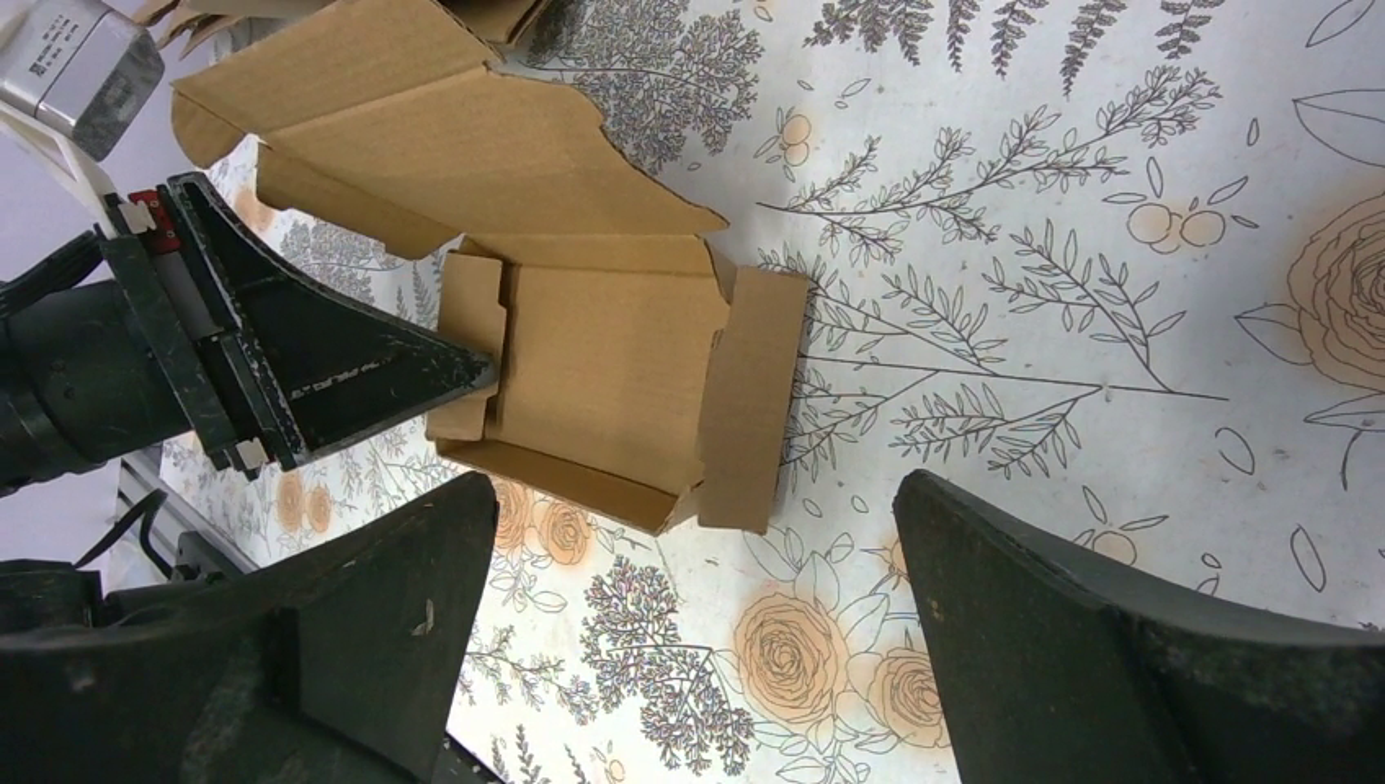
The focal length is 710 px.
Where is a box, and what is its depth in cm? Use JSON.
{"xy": [425, 151], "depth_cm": 20.3}
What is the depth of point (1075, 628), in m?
0.079
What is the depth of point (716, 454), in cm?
21.4
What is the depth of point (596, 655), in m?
0.267
